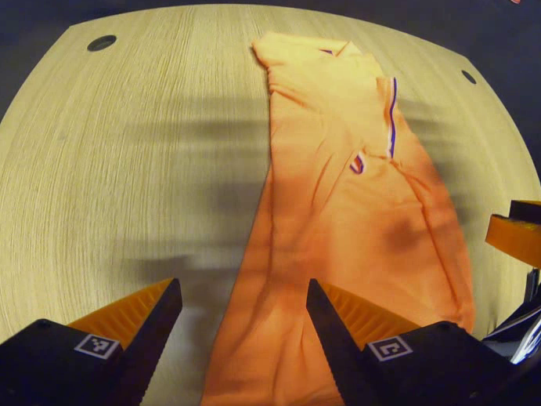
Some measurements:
Please report the distance between the lens and the surface at (x=153, y=133). [centimeters]
24.5 centimetres

What distance separates the surface at (x=244, y=2) from the camera in centimeters?
35.3 centimetres

How far does the camera sit from the surface at (x=221, y=109) in centimeters?
26.6 centimetres

Quick one: depth of the surface at (x=117, y=127) in centimeters?
24.2 centimetres

Tell me how far into the scene the surface at (x=420, y=253) sits, measured from the camera. [centimeters]
23.1 centimetres

What's the distance between the surface at (x=117, y=135) and the surface at (x=117, y=127) in centimeters?
1.3 centimetres

If I'm looking through this camera, how far away is the surface at (x=394, y=207) in centimeters?
24.6 centimetres

So how far away from us is the surface at (x=117, y=135) in this picture in centimeters?
23.9 centimetres

